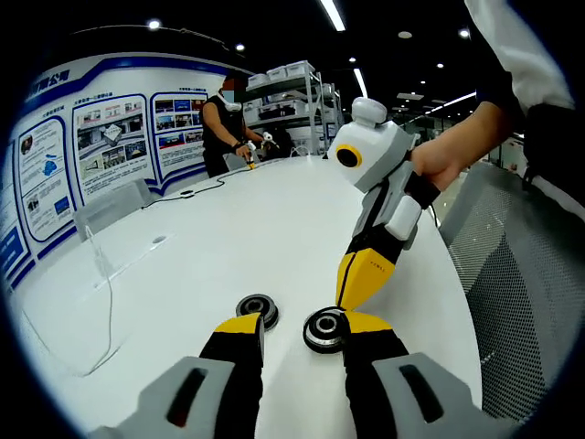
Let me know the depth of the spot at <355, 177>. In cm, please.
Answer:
19.3
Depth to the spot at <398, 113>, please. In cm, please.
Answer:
513.4
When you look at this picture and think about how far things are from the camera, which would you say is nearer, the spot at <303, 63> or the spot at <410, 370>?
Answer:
spot at <410, 370>
